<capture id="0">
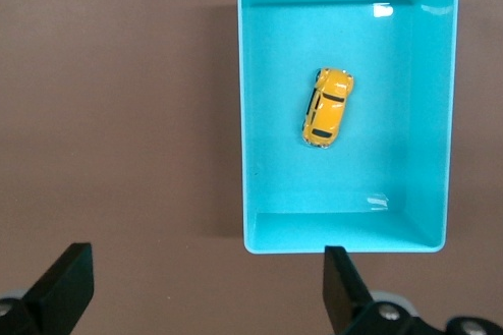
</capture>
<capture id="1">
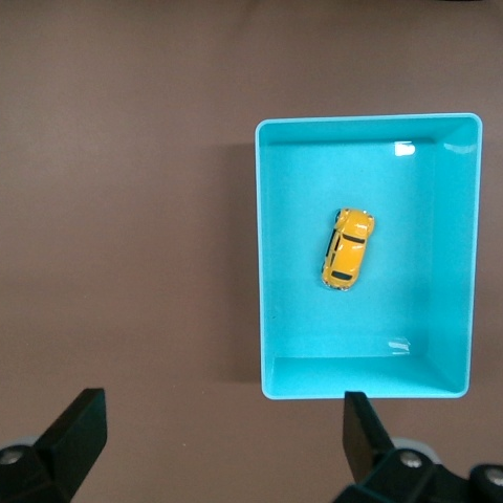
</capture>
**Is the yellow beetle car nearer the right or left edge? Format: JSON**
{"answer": "right"}

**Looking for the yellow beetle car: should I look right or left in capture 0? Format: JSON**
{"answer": "right"}

